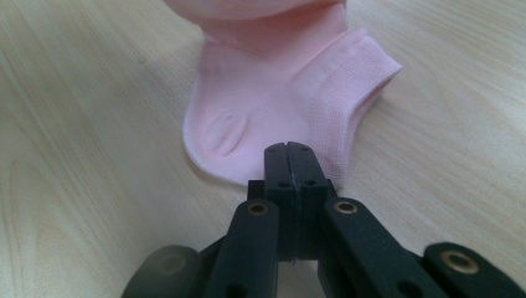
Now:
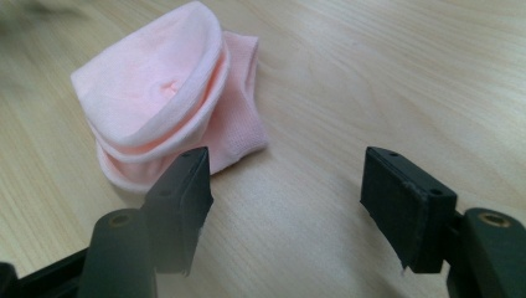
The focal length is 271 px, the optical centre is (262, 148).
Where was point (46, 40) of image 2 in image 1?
[98, 19]
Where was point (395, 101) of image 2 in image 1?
[464, 95]
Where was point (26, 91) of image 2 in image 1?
[83, 70]
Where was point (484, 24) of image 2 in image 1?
out of view
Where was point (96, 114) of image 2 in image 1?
moved
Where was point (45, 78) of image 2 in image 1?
[100, 58]
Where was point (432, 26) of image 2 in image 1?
[506, 13]
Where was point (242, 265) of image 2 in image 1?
hidden
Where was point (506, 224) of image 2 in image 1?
on the gripper
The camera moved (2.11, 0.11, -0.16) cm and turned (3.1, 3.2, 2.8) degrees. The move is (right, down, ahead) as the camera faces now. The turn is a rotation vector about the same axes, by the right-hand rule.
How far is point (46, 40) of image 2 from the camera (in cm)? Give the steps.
Same point in image 1: (98, 19)
Lens distortion: small
With the camera's turn undone = (98, 19) rotated by (-3.1, -3.2, -2.8) degrees = (75, 41)
Shift in x = 75 - 46 = 29 px
Pixels from centre = 75 - 262 = -187 px
Depth = (focal length * move right - pixels from centre * move ahead) / shift = (271 * 2.11 - (-187) * (-0.16)) / 29 = (571.81 - 29.92) / 29 = 541.89 / 29 = 18.7 cm
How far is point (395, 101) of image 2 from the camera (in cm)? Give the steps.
Same point in image 1: (464, 95)
Lens distortion: small
With the camera's turn undone = (464, 95) rotated by (-3.1, -3.2, -2.8) degrees = (437, 103)
Shift in x = 437 - 395 = 42 px
Pixels from centre = 437 - 262 = 175 px
Depth = (focal length * move right - pixels from centre * move ahead) / shift = (271 * 2.11 - 175 * (-0.16)) / 42 = (571.81 - (-28)) / 42 = 599.81 / 42 = 14.3 cm
